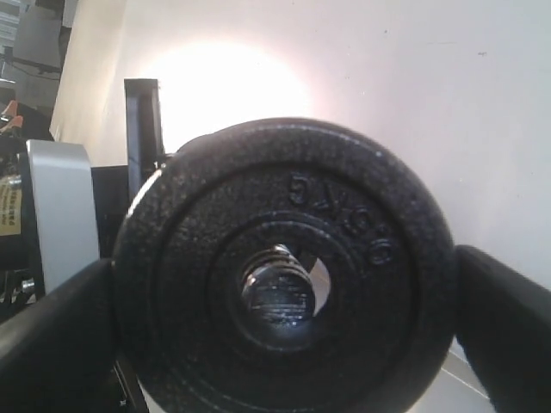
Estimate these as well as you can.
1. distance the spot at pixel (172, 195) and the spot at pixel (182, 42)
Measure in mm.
About 609 mm.
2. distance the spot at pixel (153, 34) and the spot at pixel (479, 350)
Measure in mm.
About 814 mm.
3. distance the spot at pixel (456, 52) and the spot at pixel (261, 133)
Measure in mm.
About 192 mm.
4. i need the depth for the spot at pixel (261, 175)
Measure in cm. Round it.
Roughly 9 cm.
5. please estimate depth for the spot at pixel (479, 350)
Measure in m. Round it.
The spot at pixel (479, 350) sits about 0.09 m away.
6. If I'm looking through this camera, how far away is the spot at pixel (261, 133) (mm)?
Estimated at 89 mm.
